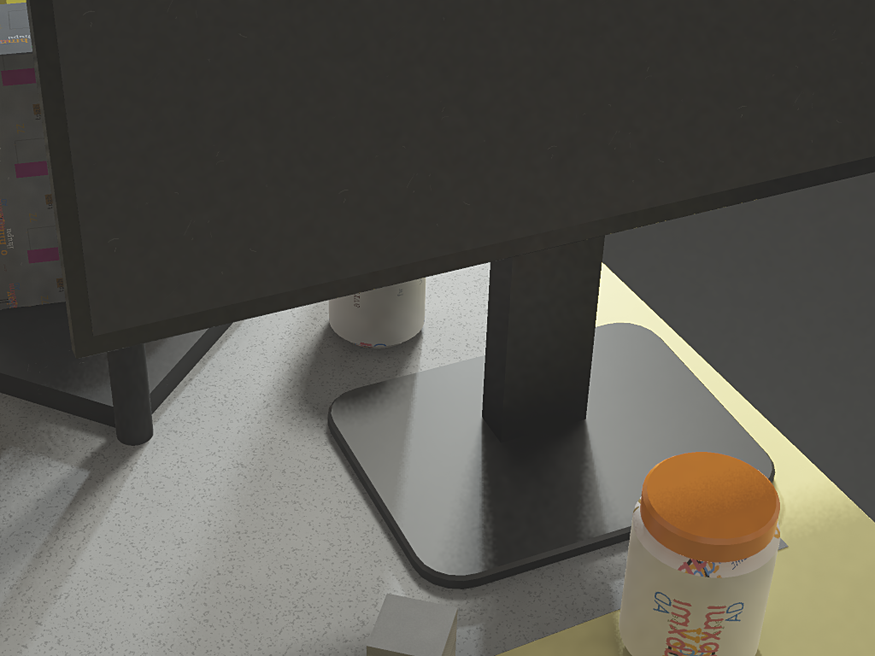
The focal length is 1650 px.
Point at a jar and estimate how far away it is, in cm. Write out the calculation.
Pixel: (700, 559)
Endpoints: (628, 548), (774, 567)
Apparent size = sqrt((774 - 628)^2 + (567 - 548)^2) = 147 px
Physical size: about 6.8 cm
Depth = focal length * physical size / apparent size = 1650 * 6.8 / 147 = 76.3 cm
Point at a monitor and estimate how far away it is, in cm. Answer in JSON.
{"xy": [435, 176], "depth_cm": 79.5}
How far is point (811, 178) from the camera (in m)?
0.906
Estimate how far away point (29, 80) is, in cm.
93.0
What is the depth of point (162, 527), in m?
0.886
